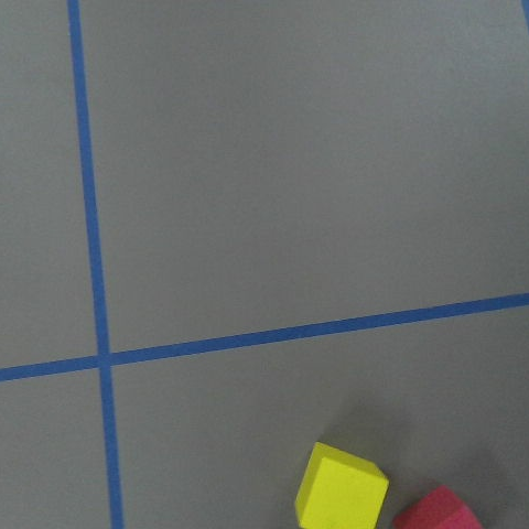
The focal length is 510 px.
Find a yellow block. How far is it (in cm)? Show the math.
Pixel: (342, 493)
Opposite edges: (302, 482), (381, 508)
Apparent size = √((381 − 302)² + (508 − 482)²) = 83 px
True size ≈ 5.9 cm
Depth = focal length × true size / apparent size = 510 × 5.9 / 83 = 36.3 cm
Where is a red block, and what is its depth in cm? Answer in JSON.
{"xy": [440, 509], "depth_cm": 37.2}
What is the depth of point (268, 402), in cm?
41.2
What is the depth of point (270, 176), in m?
0.434
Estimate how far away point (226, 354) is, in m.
0.417
